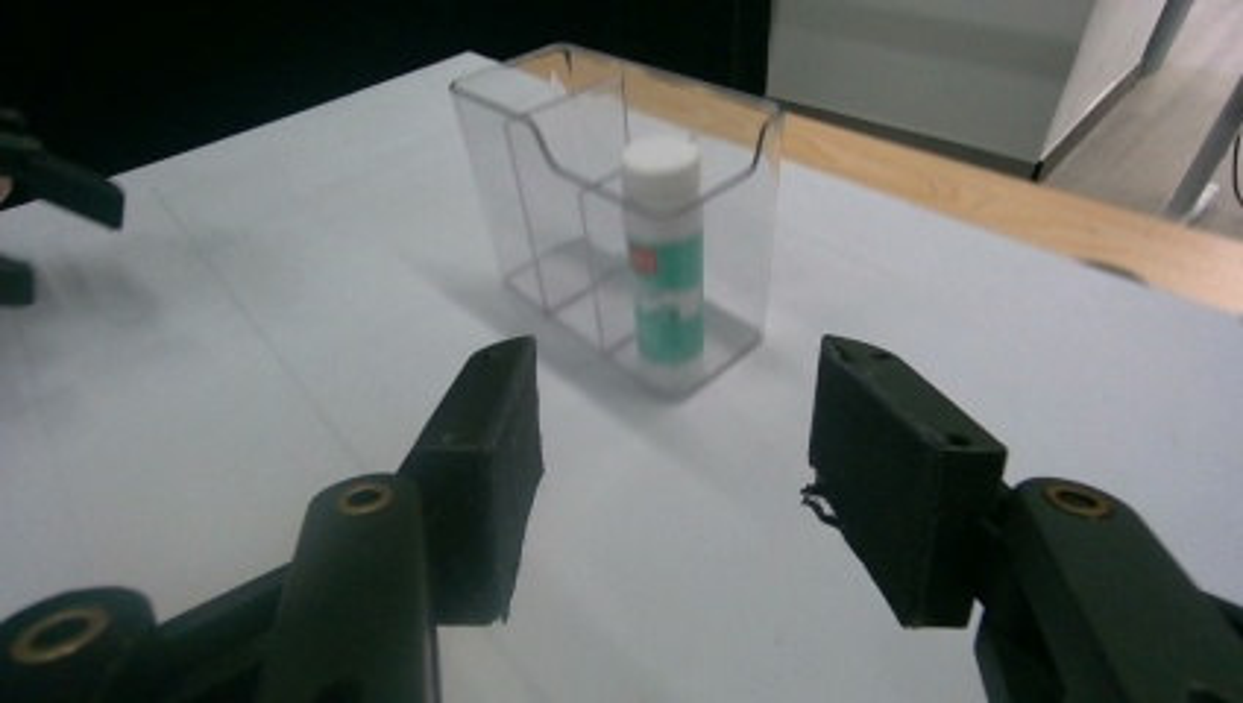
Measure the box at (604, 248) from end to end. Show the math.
Real span ≈ 12.4 cm
Opposite edges: (595, 352), (621, 60)
Span in pixels = sqrt((621 - 595)^2 + (352 - 60)^2) = 293 px
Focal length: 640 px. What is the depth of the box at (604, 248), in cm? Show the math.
Distance = focal length * real span / span in pixels = 640 * 12.4 / 293 = 27.1 cm
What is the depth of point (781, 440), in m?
0.237
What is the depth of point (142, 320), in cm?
33.3
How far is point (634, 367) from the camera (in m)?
0.268
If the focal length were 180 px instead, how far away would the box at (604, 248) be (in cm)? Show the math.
Distance = focal length * real span / span in pixels = 180 * 12.4 / 293 = 7.6 cm
